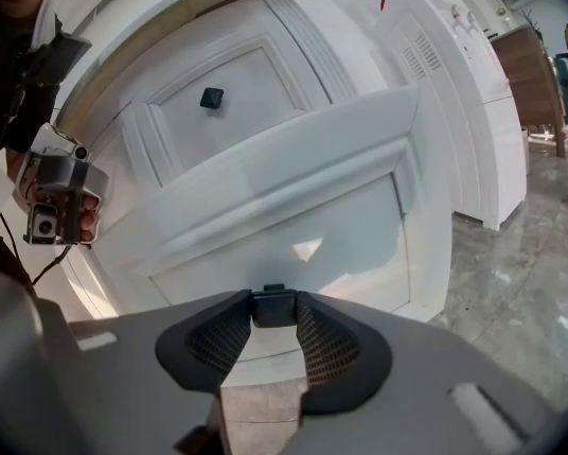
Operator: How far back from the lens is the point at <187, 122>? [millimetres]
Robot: ~192 mm
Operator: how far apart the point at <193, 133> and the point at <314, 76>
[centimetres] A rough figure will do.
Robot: ~20 cm
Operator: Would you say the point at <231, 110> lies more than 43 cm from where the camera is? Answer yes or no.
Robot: No
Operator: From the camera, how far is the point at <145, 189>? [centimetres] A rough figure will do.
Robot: ~21 cm
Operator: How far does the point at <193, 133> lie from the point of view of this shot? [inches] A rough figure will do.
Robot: ~8 in
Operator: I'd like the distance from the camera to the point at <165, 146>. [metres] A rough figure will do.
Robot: ~0.20 m
